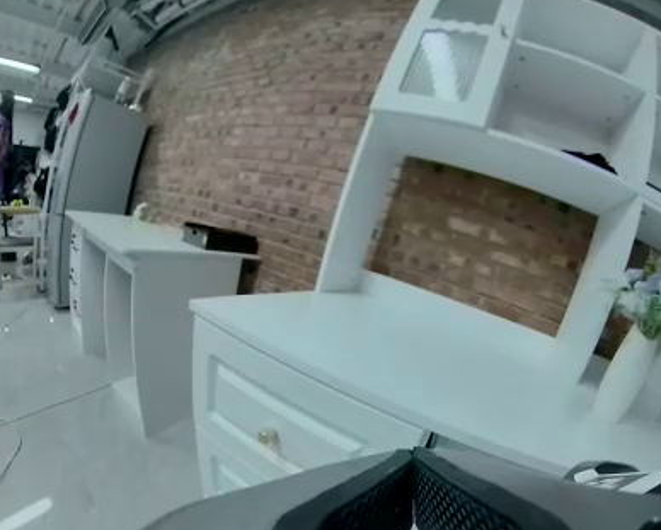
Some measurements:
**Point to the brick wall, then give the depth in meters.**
(x=292, y=144), 1.146 m

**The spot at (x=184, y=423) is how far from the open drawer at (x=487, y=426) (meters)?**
not found

